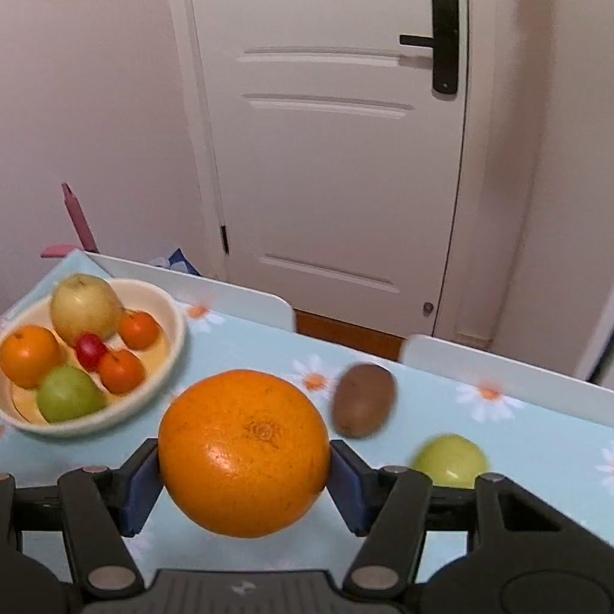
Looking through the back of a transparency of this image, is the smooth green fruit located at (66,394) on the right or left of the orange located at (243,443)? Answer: right
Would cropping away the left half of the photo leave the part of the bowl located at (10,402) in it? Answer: no
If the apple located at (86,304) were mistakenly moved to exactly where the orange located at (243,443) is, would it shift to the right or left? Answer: right
